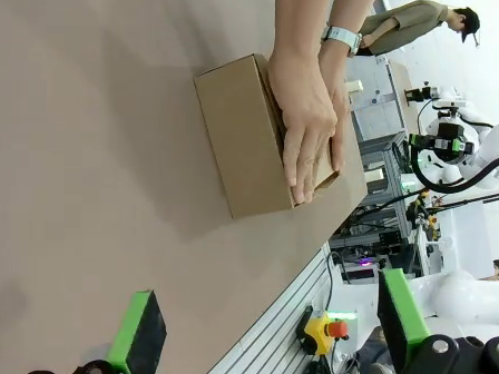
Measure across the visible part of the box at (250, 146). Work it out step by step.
True size ≈ 17.6 cm
Endpoints: (228, 65), (269, 212)
Size in pixels = √((269 − 228)² + (212 − 65)²) = 153 px
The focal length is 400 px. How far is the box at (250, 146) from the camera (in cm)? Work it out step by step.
Depth = focal length × true size / size in pixels = 400 × 17.6 / 153 = 46.0 cm
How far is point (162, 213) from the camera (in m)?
0.384
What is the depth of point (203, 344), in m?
0.394
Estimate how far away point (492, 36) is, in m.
3.532
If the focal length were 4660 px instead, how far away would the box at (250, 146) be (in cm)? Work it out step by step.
Depth = focal length × true size / size in pixels = 4660 × 17.6 / 153 = 536.1 cm
